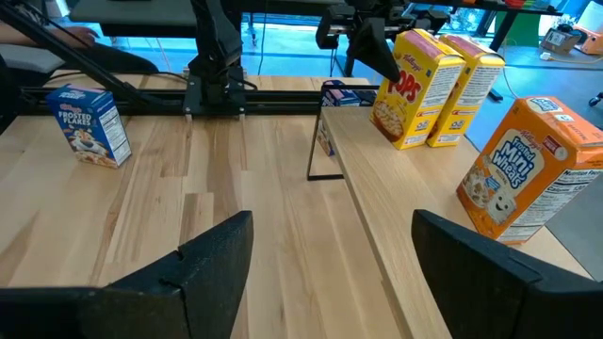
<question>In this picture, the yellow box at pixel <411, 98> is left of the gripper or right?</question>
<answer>right</answer>
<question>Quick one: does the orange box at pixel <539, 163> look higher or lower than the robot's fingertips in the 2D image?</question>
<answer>higher</answer>
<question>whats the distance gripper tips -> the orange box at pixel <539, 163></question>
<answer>roughly 22.1 centimeters</answer>
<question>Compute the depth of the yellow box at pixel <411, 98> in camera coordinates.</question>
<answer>roughly 35.0 centimeters</answer>
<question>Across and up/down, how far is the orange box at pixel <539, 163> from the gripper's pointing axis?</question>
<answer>right 17.5 centimeters, then down 2.5 centimeters</answer>
